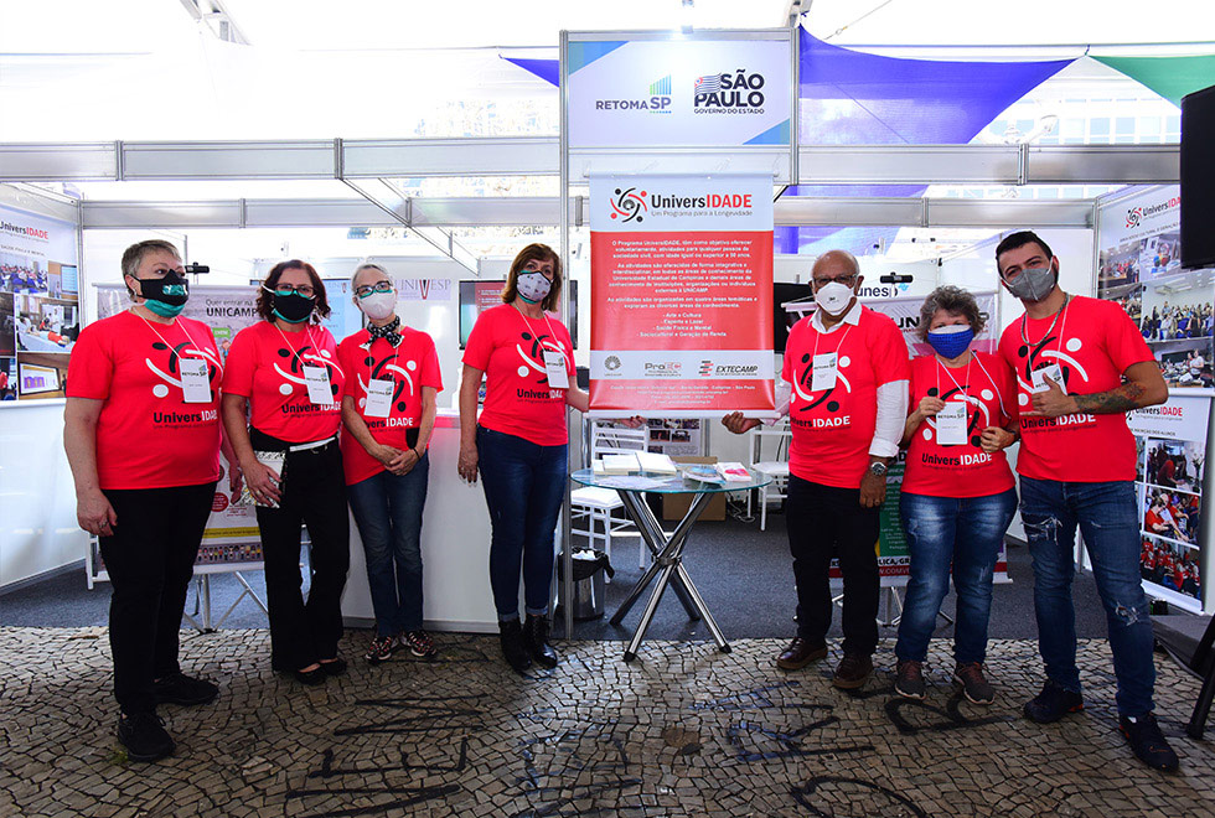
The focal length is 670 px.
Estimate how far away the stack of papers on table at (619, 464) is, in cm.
304.2
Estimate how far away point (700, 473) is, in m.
3.00
